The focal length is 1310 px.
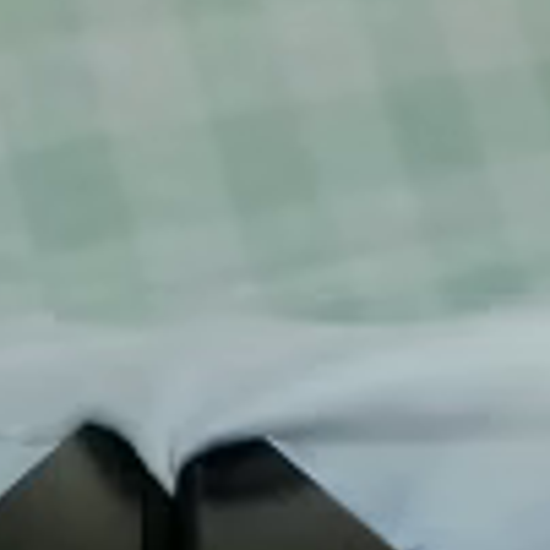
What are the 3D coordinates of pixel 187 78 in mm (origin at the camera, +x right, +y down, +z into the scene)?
(-33, -74, 489)

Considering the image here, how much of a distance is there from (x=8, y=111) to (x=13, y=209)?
0.036m

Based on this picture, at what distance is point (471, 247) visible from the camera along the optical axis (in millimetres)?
529

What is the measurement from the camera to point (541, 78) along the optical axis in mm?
560

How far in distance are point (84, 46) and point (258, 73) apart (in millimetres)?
70

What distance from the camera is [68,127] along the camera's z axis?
0.466 m

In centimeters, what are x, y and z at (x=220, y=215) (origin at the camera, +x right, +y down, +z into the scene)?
(-2.0, -2.2, 48.5)

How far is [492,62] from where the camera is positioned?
551mm

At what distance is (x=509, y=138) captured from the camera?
21.53 inches

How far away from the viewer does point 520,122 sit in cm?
55.1

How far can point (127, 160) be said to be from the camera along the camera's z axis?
1.553 feet

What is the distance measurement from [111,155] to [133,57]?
0.129 feet

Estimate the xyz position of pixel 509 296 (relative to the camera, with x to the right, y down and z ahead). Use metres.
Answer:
(0.093, 0.009, 0.530)

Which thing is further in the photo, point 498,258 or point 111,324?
point 498,258

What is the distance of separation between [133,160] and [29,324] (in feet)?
0.240

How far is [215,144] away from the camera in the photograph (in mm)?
490

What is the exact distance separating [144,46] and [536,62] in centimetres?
17.7

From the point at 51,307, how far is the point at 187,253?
56mm

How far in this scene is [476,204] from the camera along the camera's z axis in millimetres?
534

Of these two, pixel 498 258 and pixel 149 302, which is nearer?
pixel 149 302
